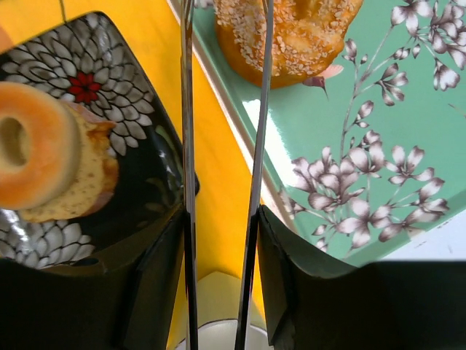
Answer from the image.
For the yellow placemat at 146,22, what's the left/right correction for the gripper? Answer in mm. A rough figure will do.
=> left: 78 millimeters
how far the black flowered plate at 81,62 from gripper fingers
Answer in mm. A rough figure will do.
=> approx. 214 millimeters
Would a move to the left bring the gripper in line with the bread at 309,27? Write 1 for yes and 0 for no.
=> 0
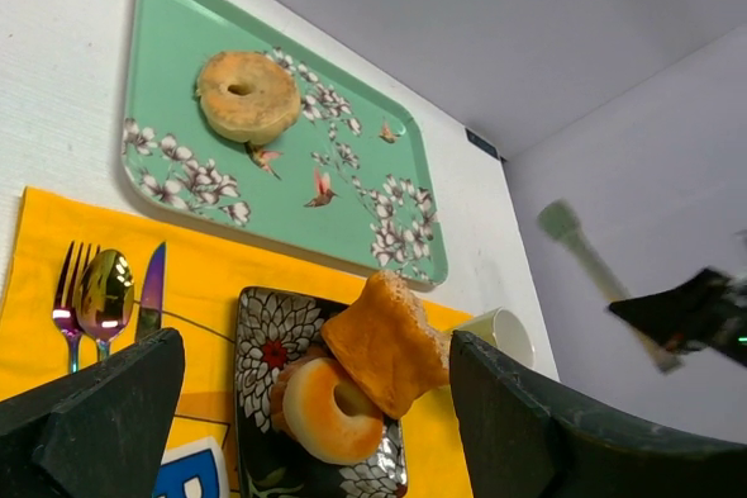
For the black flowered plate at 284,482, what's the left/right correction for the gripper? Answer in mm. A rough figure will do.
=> left: 35 millimeters
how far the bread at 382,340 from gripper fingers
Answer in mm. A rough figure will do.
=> approx. 268 millimeters
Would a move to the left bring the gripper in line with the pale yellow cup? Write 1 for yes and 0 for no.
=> 0
